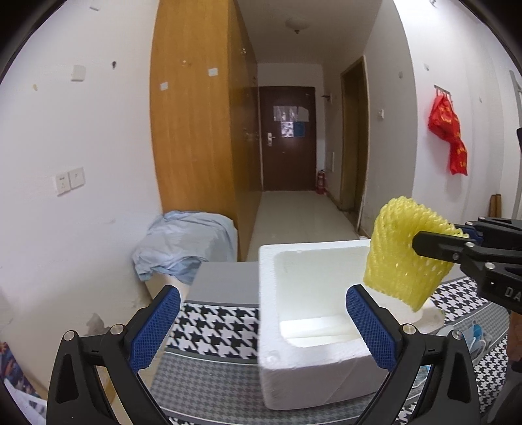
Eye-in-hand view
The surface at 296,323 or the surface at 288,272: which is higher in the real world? The surface at 288,272.
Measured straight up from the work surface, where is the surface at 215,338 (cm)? About 0.0 cm.
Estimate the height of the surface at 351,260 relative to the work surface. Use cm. About 14.3 cm.
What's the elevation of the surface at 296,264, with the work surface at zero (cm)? About 14.1 cm.
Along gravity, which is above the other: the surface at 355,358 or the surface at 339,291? The surface at 355,358.
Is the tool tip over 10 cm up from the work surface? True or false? True.
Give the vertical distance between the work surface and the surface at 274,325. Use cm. About 16.2 cm.
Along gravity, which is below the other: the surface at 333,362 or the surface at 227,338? The surface at 227,338.
